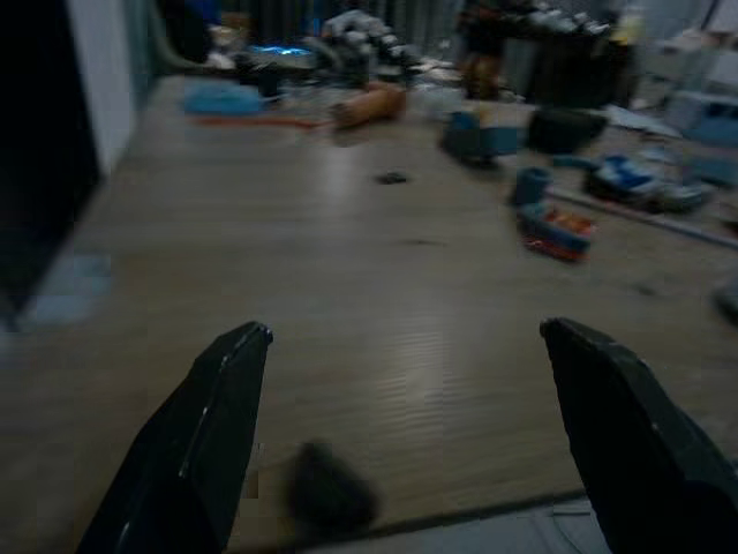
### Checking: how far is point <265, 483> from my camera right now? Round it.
Roughly 15cm

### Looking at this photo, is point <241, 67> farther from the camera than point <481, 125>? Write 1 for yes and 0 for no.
1

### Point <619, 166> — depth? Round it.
Roughly 44cm

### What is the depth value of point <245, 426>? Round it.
Roughly 9cm

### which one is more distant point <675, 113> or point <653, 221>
Point <675, 113>

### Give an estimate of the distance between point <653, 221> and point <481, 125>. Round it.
Roughly 19cm

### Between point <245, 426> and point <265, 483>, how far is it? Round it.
Roughly 7cm

